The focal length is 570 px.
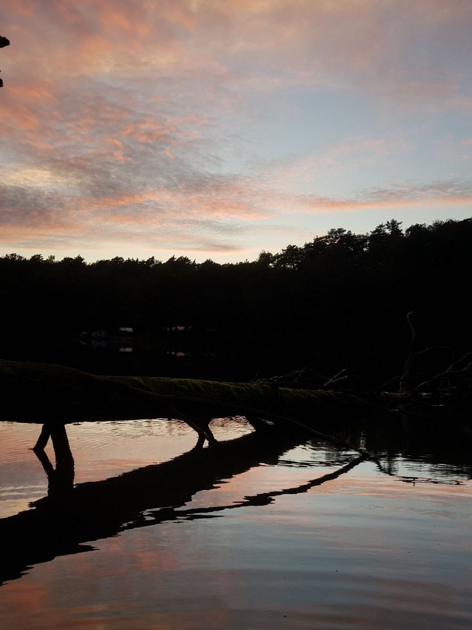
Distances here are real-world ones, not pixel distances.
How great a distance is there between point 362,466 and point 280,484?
225 cm

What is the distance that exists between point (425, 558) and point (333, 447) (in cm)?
667

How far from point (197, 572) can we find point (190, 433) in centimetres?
840

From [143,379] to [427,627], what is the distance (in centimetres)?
703

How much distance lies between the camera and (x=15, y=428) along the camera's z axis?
1301 cm

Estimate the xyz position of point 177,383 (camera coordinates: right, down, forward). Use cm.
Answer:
(-113, 132, 1100)

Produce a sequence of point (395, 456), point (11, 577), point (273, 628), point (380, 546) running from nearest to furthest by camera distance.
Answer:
point (273, 628) → point (11, 577) → point (380, 546) → point (395, 456)

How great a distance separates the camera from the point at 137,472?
30.1 feet

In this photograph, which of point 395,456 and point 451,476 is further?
point 395,456

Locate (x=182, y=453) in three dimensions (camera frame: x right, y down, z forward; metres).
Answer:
(-1.03, 2.66, 11.03)

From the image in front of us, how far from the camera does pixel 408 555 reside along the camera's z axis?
5.53m

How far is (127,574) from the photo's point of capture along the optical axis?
16.2 feet

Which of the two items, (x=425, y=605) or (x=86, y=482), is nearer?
(x=425, y=605)

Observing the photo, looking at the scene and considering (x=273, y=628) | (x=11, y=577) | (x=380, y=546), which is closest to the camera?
(x=273, y=628)

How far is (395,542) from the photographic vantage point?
588 centimetres

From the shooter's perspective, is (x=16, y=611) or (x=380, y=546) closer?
(x=16, y=611)

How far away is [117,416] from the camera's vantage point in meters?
10.2

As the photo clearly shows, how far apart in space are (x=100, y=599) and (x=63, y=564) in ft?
2.94

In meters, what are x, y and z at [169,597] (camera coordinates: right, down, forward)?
(-0.52, 2.19, 4.49)

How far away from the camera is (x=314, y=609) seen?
435 centimetres

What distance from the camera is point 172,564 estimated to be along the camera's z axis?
5.18 meters

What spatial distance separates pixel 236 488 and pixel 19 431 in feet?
21.5

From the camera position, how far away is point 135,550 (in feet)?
18.1
